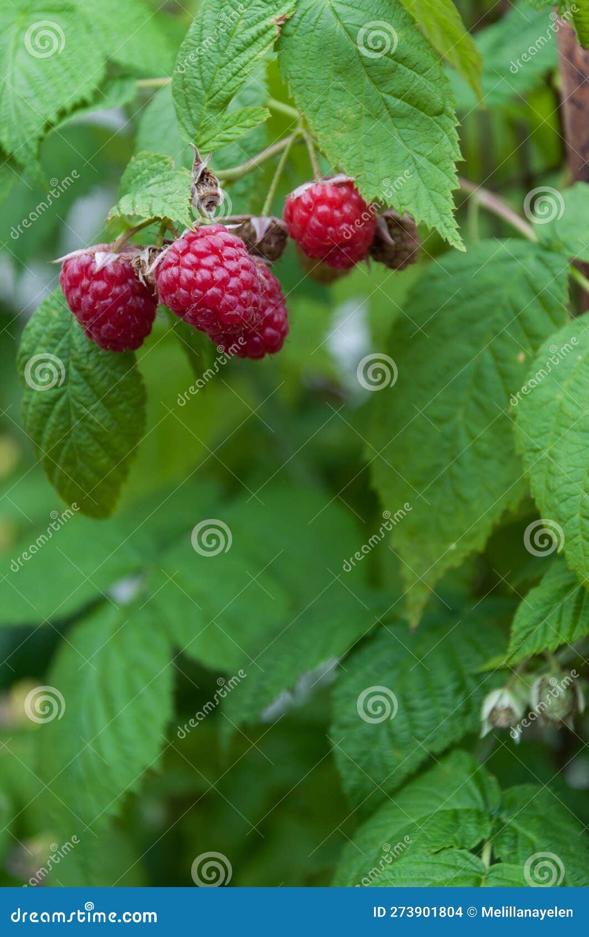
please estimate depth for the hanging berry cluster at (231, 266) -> 0.239m
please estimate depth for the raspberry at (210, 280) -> 0.233m
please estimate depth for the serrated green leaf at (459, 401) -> 0.288m
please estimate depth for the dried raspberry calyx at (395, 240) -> 0.265m
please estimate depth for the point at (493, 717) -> 0.279m
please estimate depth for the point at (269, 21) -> 0.250m
